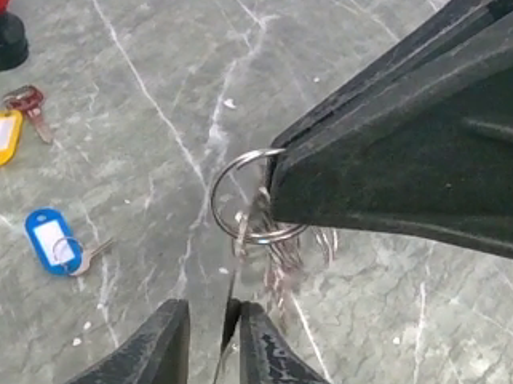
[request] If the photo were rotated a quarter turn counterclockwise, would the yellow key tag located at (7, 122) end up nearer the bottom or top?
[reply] Bottom.
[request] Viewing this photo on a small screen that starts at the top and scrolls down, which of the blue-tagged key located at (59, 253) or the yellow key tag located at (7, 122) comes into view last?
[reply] The blue-tagged key.
